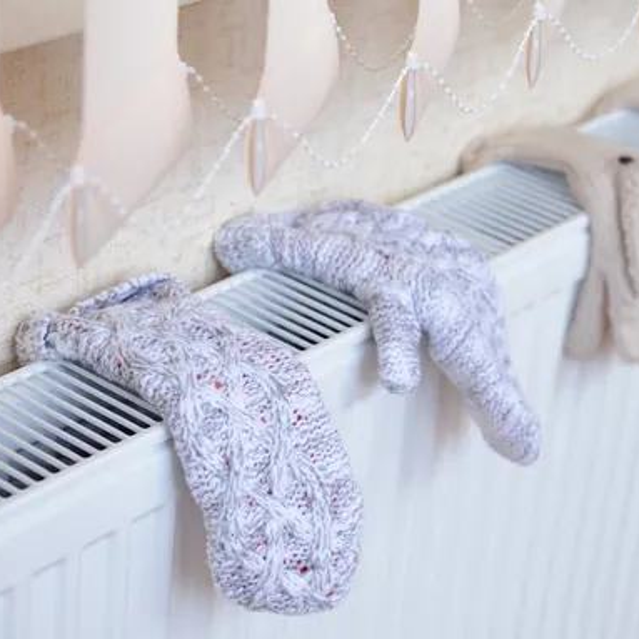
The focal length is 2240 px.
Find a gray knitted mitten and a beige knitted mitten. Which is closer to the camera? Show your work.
Gray knitted mitten: pixel (227, 434), depth ≈ 126.4 cm
Beige knitted mitten: pixel (626, 239), depth ≈ 155.5 cm
Depths: 126.4 < 155.5
Answer: gray knitted mitten
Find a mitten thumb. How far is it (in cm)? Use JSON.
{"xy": [396, 341], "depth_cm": 135.7}
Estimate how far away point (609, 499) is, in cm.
176.2
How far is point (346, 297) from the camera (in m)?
1.45
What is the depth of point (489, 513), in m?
1.61
